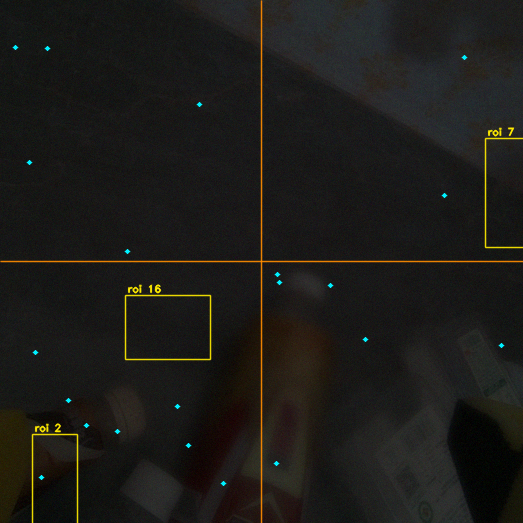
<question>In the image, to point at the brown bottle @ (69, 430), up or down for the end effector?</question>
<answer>down</answer>
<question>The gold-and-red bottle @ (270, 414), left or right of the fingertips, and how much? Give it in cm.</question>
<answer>1.9 to the right</answer>
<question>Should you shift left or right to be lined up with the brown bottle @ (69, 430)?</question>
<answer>left</answer>
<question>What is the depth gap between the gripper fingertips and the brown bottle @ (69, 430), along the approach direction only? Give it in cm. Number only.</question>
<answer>9.7</answer>
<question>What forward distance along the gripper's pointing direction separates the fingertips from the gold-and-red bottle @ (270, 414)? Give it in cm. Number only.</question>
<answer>11.2</answer>
